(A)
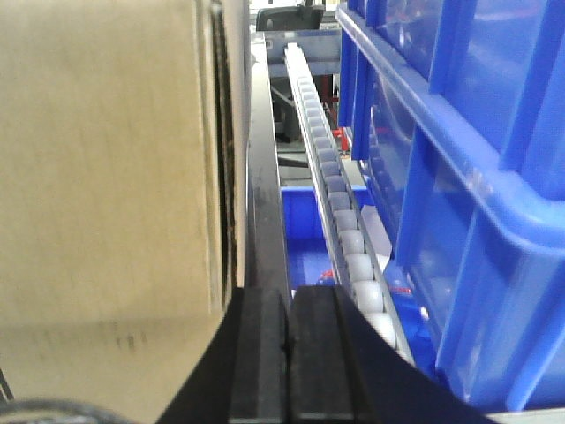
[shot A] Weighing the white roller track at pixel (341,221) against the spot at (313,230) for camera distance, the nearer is the white roller track at pixel (341,221).
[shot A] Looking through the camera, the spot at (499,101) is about 0.224m away.
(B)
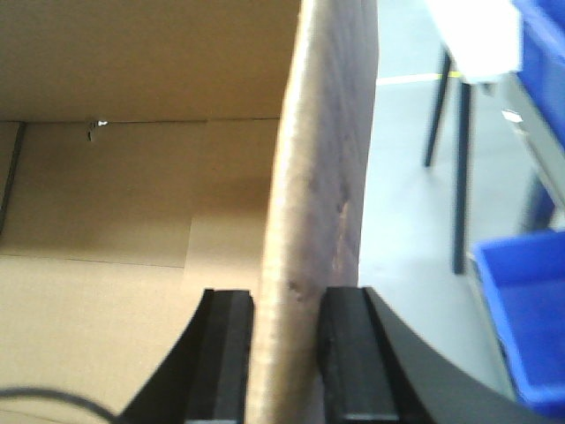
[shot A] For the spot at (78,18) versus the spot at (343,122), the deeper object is the spot at (343,122).
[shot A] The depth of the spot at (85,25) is 0.120m.
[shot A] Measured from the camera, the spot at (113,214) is 0.154m away.
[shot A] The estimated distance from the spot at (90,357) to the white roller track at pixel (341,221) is 0.321m.
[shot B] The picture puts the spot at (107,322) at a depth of 0.349m.
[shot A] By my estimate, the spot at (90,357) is 0.192m from the camera.
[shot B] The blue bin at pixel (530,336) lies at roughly 0.938m from the camera.
